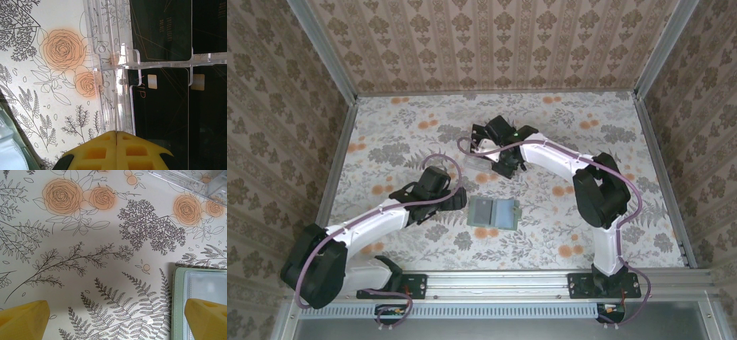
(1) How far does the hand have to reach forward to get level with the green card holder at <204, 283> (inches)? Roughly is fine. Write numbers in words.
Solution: Two inches
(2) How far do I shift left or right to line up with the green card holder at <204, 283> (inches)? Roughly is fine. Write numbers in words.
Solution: Right: four inches
